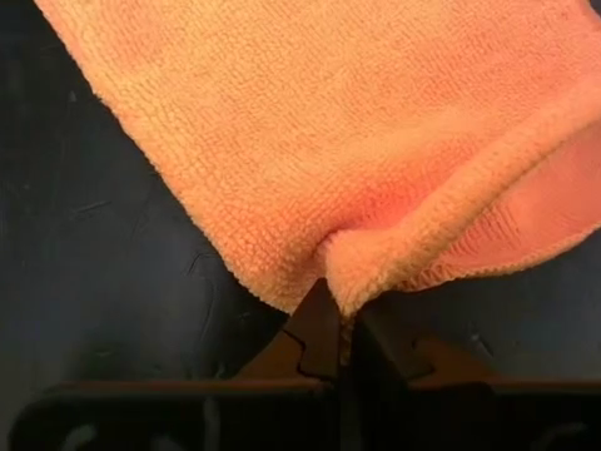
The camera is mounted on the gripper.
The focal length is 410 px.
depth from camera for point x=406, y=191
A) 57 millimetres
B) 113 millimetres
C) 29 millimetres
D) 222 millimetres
B
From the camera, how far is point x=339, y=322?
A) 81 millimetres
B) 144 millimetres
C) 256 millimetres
A
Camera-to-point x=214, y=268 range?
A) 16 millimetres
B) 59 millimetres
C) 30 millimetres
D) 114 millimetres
D
